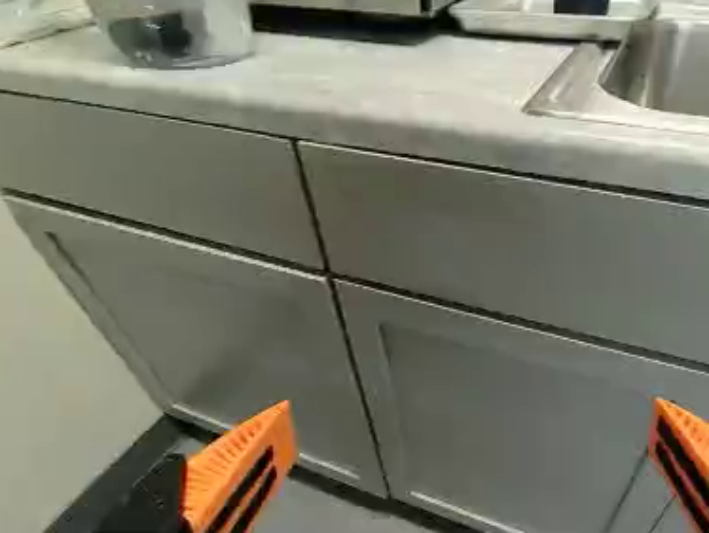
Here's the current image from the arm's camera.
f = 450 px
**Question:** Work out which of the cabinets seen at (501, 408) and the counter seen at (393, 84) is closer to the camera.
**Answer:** That would be the counter.

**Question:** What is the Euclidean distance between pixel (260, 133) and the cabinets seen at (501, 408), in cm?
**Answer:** About 41.3cm.

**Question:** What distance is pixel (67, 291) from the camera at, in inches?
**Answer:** Roughly 40.5in.

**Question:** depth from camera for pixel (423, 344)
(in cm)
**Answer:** Estimated at 54.4cm.

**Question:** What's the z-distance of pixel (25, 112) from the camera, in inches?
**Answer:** Roughly 27.2in from the viewpoint.

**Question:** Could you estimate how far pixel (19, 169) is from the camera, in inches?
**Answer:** 31.5in.

